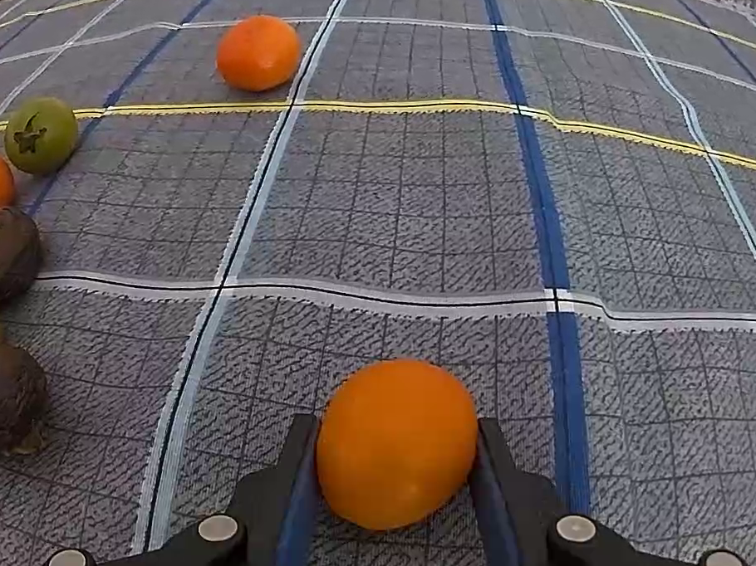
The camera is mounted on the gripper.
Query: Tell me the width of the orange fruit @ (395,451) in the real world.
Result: ~3.3 centimeters.
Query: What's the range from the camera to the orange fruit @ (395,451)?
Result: ~9.9 centimeters.
